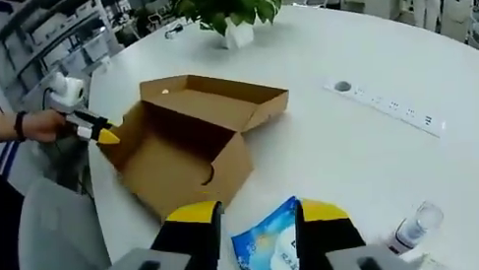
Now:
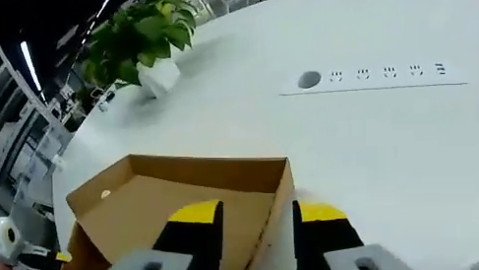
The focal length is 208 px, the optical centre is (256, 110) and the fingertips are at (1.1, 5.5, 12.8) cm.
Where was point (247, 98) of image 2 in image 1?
[299, 79]
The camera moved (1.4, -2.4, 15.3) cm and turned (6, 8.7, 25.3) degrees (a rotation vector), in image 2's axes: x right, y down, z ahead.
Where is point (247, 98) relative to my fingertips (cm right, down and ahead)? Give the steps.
Match in image 1: (299, 79)
Lens distortion: small
Corrected for the turn = (299, 79) rotated by (-6, -8.7, -25.3) degrees = (255, 92)
Disparity in x = 255 - 247 = 8 px, too small to triangulate
Estimated depth ≈ 36.1 cm
Right of the camera = (x - centre x) × depth / focal length = (247 - 256) × 36.1 / 208 = -1.6 cm
Down from the camera = (y - centre y) × depth / focal length = (98 - 110) × 36.1 / 208 = -2.1 cm
From the fingertips = (right, down, depth) - fingertips = (-1.6, -2.1, 36.1) - (1.1, 5.5, 12.8) = (-2.7, -7.6, 23.3) cm
Between the fingers? no
